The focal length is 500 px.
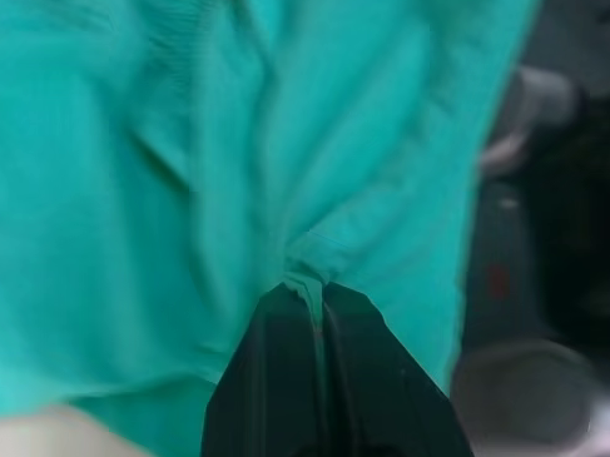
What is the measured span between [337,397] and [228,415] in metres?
0.014

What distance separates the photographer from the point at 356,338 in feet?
0.237

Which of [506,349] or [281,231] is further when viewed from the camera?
[506,349]

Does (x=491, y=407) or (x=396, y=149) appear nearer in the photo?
(x=396, y=149)

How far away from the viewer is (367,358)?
0.225 feet

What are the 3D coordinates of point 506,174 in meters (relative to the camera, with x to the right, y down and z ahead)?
(0.159, -0.042, 0.403)

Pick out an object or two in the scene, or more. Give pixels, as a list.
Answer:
- shorts [180, 163]

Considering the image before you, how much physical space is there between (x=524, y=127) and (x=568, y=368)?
172 mm

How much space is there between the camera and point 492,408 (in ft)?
1.183

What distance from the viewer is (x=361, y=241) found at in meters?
0.097

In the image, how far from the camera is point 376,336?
0.243 ft

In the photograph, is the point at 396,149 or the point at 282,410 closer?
the point at 282,410

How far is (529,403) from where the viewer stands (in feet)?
1.111

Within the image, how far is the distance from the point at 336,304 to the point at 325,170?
0.104ft

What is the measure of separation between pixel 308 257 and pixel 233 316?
0.078 feet

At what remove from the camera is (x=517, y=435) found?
0.340 m

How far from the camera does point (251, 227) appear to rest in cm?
10.8

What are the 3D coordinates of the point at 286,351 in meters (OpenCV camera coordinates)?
(-0.003, 0.017, 0.069)
